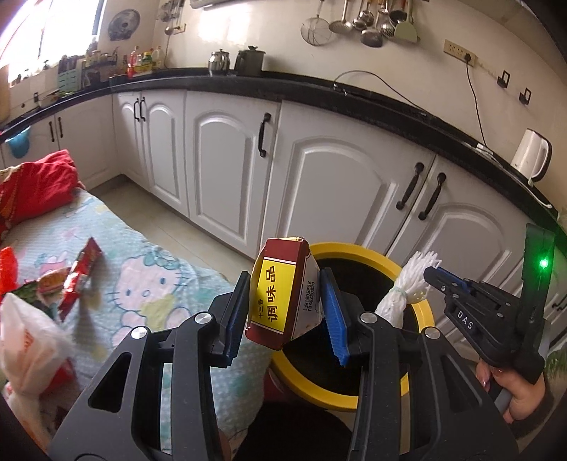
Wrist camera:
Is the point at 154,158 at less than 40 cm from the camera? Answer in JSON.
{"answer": false}
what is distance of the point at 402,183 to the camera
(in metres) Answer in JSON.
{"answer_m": 0.448}
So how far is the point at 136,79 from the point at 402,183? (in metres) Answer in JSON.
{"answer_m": 1.275}
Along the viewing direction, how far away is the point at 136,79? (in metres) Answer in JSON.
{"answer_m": 0.749}
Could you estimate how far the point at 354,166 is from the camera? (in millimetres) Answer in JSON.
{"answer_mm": 489}
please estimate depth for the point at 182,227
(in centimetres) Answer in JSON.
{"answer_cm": 105.8}
